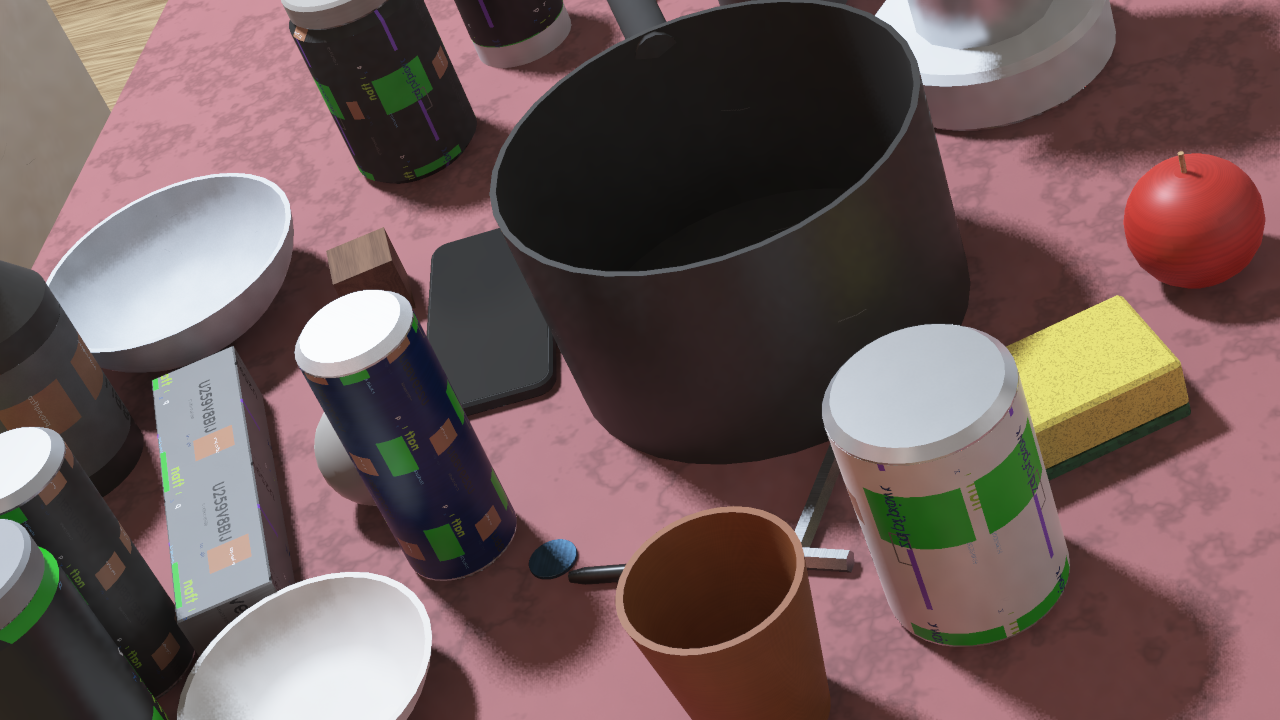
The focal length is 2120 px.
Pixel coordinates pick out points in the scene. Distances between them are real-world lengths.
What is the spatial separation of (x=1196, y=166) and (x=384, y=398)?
361mm

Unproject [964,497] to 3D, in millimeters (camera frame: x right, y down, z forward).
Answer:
(118, 50, 771)

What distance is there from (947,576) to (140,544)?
0.436 meters

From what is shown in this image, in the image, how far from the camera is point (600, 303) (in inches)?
35.53

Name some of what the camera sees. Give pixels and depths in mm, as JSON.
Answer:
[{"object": "pot", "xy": [718, 181], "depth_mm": 1078}, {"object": "box", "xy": [218, 494], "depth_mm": 991}]

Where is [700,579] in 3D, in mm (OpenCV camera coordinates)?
(24, 85, 826)

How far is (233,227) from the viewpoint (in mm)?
1199

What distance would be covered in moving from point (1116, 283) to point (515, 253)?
0.271 metres

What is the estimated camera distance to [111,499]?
107.7 cm

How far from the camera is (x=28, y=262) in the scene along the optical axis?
4.874 ft

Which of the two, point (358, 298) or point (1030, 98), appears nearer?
point (358, 298)

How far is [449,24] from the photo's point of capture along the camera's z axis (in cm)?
133.7

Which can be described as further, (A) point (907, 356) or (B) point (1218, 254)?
(B) point (1218, 254)

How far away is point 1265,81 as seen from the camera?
1033mm

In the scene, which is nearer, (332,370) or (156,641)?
(332,370)

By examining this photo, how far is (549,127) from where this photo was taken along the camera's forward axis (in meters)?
1.014

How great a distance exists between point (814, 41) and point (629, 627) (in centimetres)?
35.1

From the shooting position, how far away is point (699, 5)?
1257 millimetres
